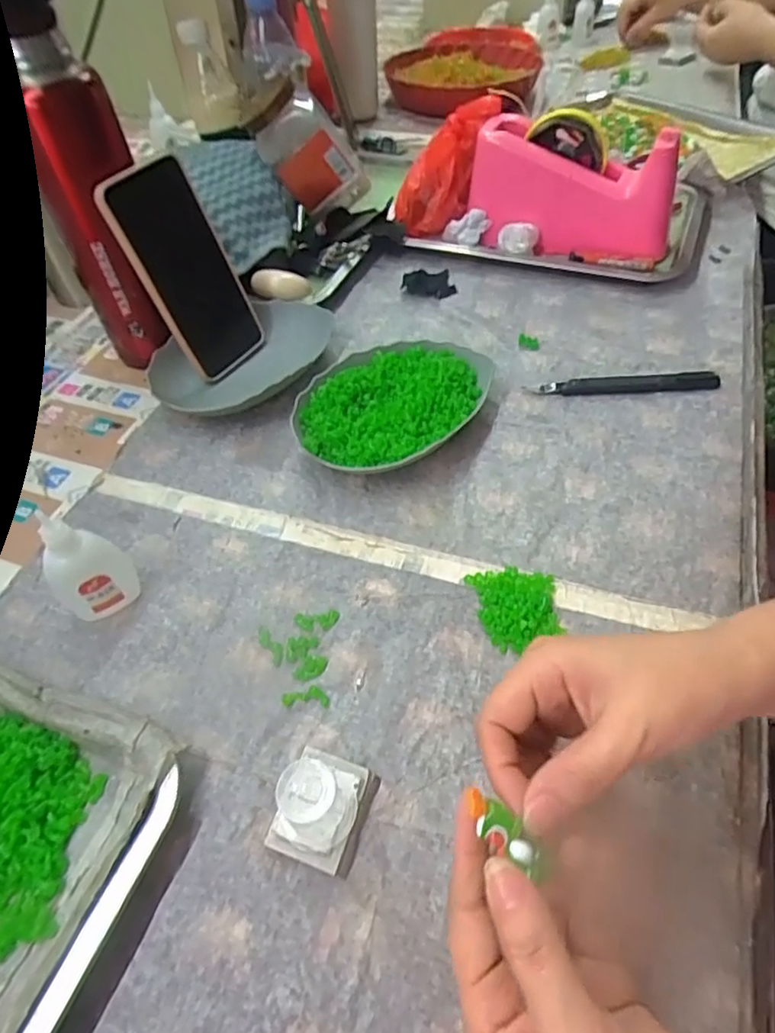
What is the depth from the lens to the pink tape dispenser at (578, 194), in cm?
57.7
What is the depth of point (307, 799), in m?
0.262
